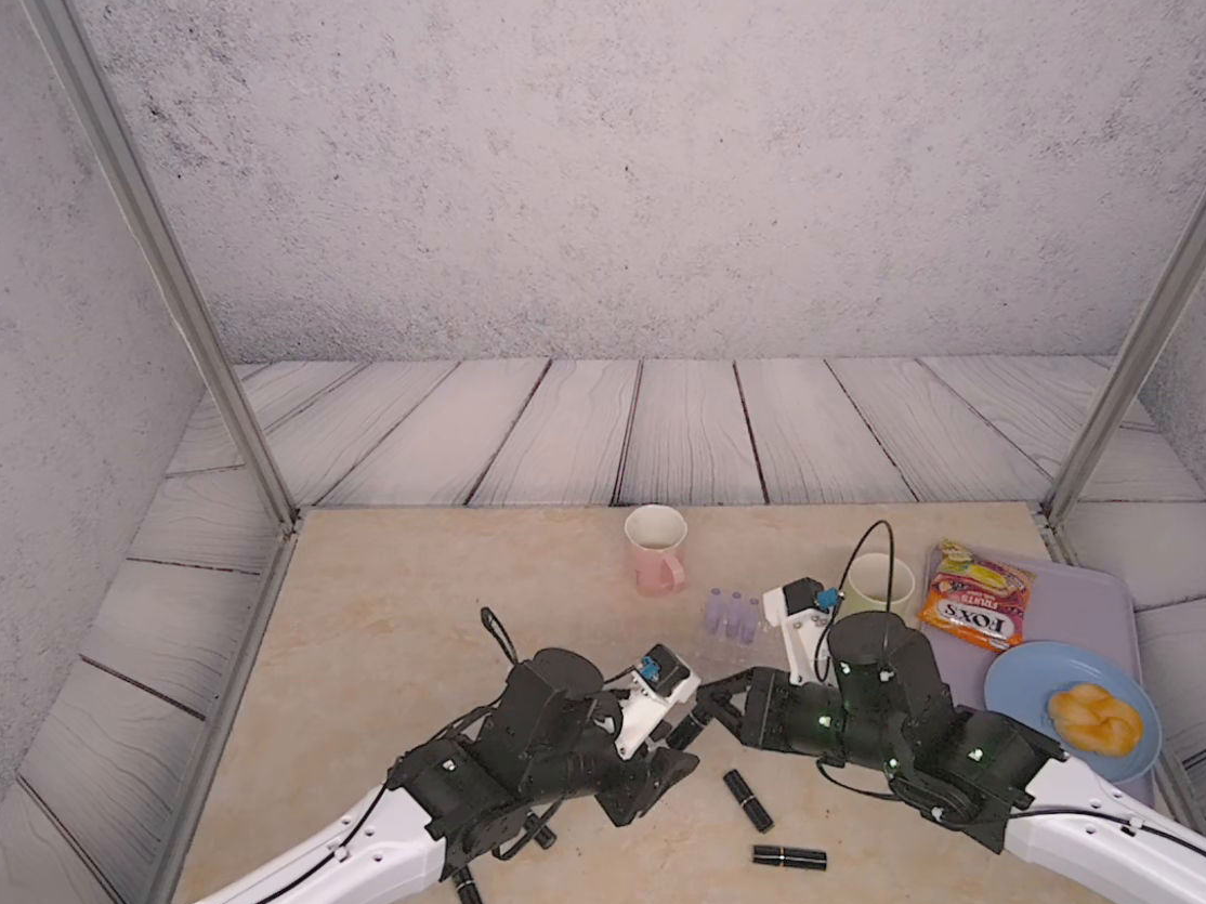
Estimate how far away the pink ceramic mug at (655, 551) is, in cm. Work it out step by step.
Endpoints: (655, 503), (655, 599)
Physical size ≈ 12.7 cm
Apparent size = 599 − 503 = 96 px
Focal length ≈ 820 px
Distance = focal length × physical size / apparent size = 820 × 12.7 / 96 = 108.5 cm
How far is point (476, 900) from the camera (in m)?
0.853
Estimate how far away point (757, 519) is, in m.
1.231
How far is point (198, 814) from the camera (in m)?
0.939
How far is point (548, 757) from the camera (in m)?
0.600
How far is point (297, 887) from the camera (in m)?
0.475
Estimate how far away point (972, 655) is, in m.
1.057
